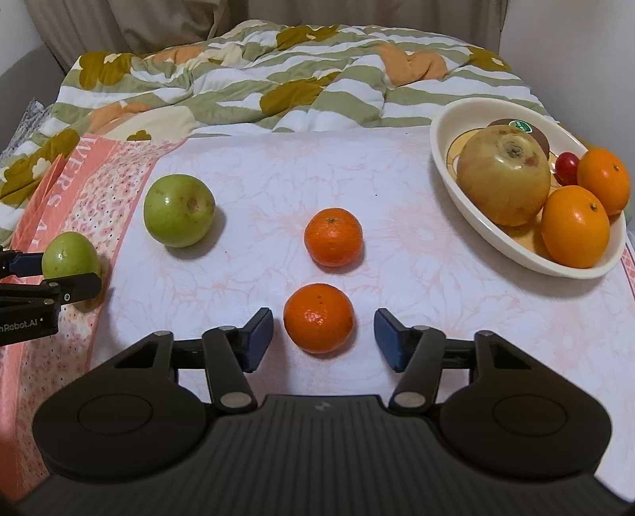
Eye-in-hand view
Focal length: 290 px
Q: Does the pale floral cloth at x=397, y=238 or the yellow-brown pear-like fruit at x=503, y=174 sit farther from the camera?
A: The pale floral cloth
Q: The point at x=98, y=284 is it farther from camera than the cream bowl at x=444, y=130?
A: No
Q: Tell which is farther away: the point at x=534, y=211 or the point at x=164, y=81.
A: The point at x=164, y=81
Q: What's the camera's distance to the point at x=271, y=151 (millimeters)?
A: Roughly 254 mm
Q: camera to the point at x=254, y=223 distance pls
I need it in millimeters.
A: Roughly 212 mm
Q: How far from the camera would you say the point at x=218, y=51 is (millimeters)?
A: Roughly 799 mm
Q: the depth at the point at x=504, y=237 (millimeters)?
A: Roughly 152 mm
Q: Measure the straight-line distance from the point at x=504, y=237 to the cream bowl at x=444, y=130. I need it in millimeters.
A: Roughly 116 mm
